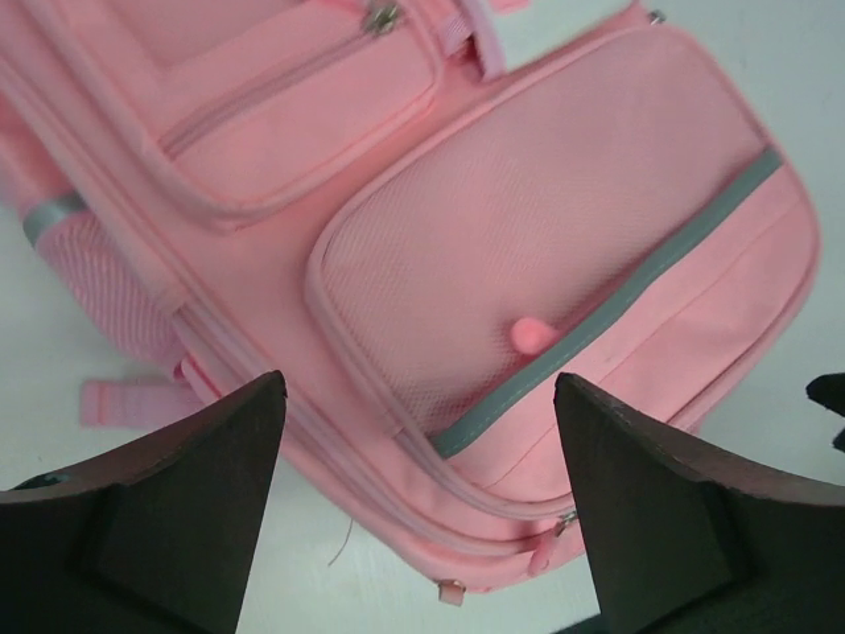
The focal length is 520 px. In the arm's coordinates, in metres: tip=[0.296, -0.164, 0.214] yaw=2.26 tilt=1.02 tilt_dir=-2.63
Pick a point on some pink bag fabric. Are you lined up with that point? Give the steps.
Pink bag fabric: at (417, 208)
Spot straight below the gripper: (395, 393)
Gap right in the picture: about 0.007 m
Gap up in the picture: about 0.065 m
Picture right, in the arm's axes = (cos(yaw), sin(yaw)) = (cos(2.26), sin(2.26)) = (-0.636, 0.772)
Picture up, in the arm's axes = (-sin(yaw), cos(yaw)) = (-0.772, -0.636)
Move = gap right * picture right + gap up * picture up = 0.007 * (-0.636, 0.772) + 0.065 * (-0.772, -0.636) = (-0.055, -0.036) m
New position = tip + move = (0.296, -0.164) + (-0.055, -0.036) = (0.241, -0.200) m
Distance to move = sqrt((-0.055)^2 + (-0.036)^2) = 0.066 m
Lined up (within 0.02 m)? 0.066 >= 0.02, so no
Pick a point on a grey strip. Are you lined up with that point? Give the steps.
Grey strip: at (479, 419)
Spot straight below the gripper: (395, 393)
Gap right in the picture: about 0.031 m
Gap up in the picture: about -0.008 m
Picture right, in the arm's axes = (cos(yaw), sin(yaw)) = (cos(2.26), sin(2.26)) = (-0.636, 0.772)
Picture up, in the arm's axes = (-sin(yaw), cos(yaw)) = (-0.772, -0.636)
Move = gap right * picture right + gap up * picture up = 0.031 * (-0.636, 0.772) + (-0.008) * (-0.772, -0.636) = (-0.014, 0.029) m
New position = tip + move = (0.296, -0.164) + (-0.014, 0.029) = (0.282, -0.135) m
Distance to move = sqrt((-0.014)^2 + 0.029^2) = 0.032 m
Lined up (within 0.02 m)? 0.032 >= 0.02, so no
